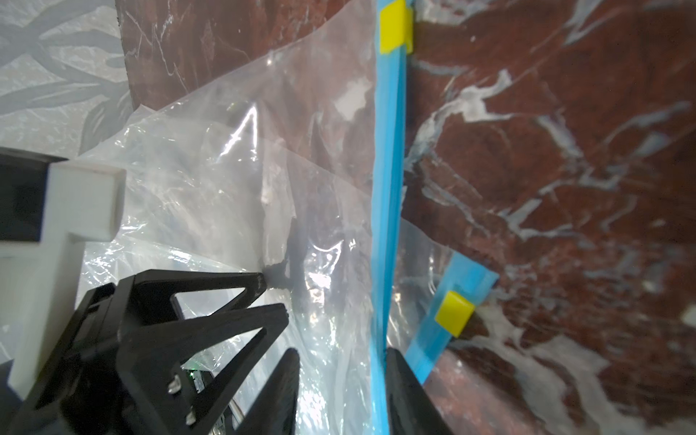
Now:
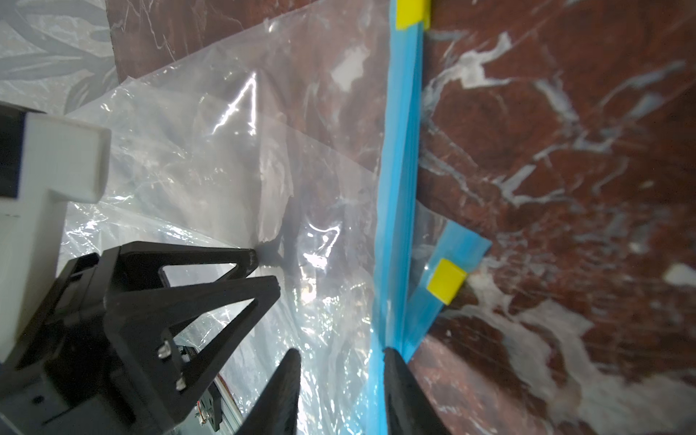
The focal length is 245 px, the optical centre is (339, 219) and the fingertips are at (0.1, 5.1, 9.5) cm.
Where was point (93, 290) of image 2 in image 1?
[109, 322]
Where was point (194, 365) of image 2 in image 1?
[205, 397]
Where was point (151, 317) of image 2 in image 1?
[161, 353]
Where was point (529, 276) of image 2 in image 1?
[540, 310]
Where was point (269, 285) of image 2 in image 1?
[277, 314]
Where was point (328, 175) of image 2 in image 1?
[331, 200]
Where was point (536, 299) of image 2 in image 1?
[548, 334]
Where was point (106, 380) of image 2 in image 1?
[118, 417]
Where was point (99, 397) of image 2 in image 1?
[112, 433]
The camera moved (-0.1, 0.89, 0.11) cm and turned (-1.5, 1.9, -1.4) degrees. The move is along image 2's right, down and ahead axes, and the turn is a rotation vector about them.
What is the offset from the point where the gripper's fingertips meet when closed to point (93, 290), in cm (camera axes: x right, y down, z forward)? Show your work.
In image 1: (109, 322)
Lens distortion: small, but non-square pixels can throw off triangulation
Depth by eye ≈ 11.6 cm
Right of the camera ≈ -11.7 cm
Down from the camera ≈ 3.2 cm
From the fingertips = (right, down, depth) − fingertips = (-11.7, 3.2, 11.6) − (0.1, 5.1, 9.5) = (-11.8, -1.9, 2.1) cm
Is that point where the fingertips would close? no
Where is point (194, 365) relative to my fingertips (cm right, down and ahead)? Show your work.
In image 1: (205, 397)
Lens distortion: small, but non-square pixels can throw off triangulation
Depth by eye ≈ 13.2 cm
Right of the camera ≈ -7.8 cm
Down from the camera ≈ 7.4 cm
From the fingertips = (right, down, depth) − fingertips = (-7.8, 7.4, 13.2) − (0.1, 5.1, 9.5) = (-7.9, 2.3, 3.7) cm
Is that point where the fingertips would close? no
